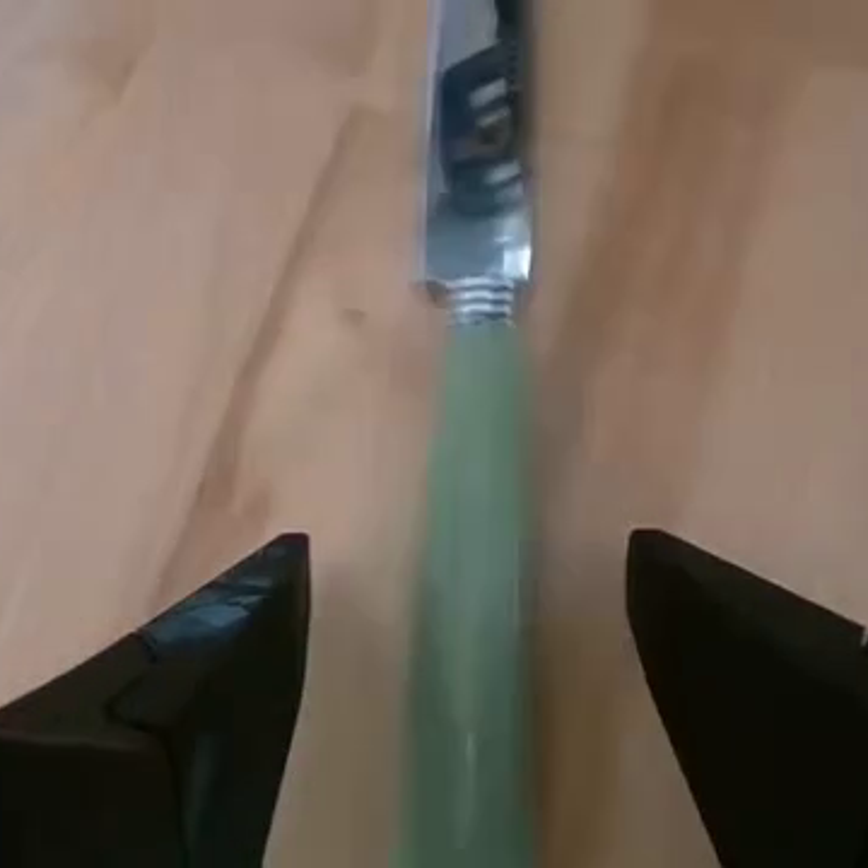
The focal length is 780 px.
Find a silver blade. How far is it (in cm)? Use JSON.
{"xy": [476, 155], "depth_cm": 13.0}
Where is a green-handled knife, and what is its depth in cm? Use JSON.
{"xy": [466, 758], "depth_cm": 10.1}
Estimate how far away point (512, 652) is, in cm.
10.5
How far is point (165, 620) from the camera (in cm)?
7.7
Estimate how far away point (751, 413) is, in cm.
11.2
